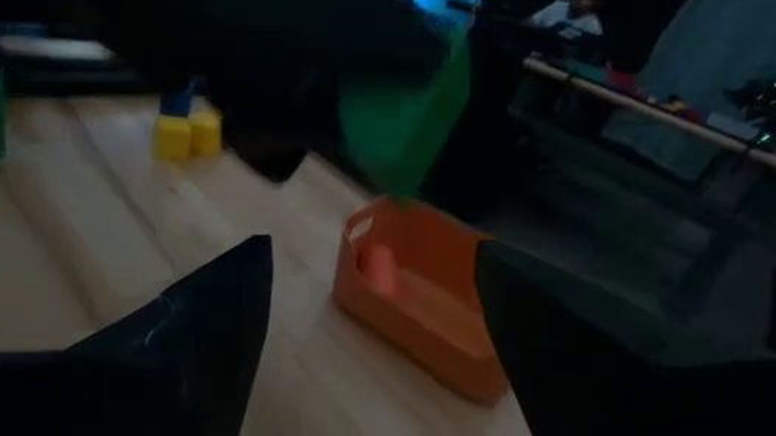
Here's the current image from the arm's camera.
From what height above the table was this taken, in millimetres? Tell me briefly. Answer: The lens's height over the table is 226 millimeters.
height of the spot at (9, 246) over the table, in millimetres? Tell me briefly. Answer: Relative to the table, the height of the spot at (9, 246) is 0 millimeters.
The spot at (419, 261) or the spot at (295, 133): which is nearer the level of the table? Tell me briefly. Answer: Of the spot at (419, 261) and the spot at (295, 133), the spot at (419, 261) is lower.
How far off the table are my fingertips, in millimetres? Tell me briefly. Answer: The fingertips are 168 millimeters off the table.
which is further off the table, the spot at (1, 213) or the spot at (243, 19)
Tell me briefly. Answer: The one that's higher is the spot at (243, 19).
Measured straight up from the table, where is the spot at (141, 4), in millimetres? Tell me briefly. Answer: Relative to the table, the height of the spot at (141, 4) is 202 millimeters.
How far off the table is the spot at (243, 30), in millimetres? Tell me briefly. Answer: Measured up from the table, the spot at (243, 30) is at 204 millimeters.
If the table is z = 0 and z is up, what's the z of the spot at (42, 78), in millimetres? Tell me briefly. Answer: Relative to the table, the height of the spot at (42, 78) is 16 millimeters.
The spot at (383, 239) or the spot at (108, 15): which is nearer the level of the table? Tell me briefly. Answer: Of the spot at (383, 239) and the spot at (108, 15), the spot at (383, 239) is lower.
